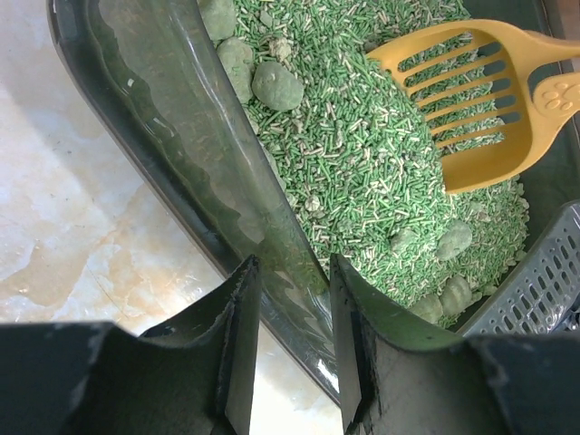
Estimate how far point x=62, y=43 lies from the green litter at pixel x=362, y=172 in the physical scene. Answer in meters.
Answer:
Just about 0.149 m.
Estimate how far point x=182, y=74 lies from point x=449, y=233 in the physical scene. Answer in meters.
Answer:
Just about 0.221 m.
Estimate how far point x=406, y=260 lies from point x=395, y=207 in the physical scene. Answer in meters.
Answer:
Just about 0.045 m.
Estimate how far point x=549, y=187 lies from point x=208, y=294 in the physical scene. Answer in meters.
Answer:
Just about 0.305 m.
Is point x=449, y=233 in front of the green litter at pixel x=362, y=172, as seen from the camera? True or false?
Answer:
false
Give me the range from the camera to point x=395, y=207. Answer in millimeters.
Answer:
I'd say 209 mm.
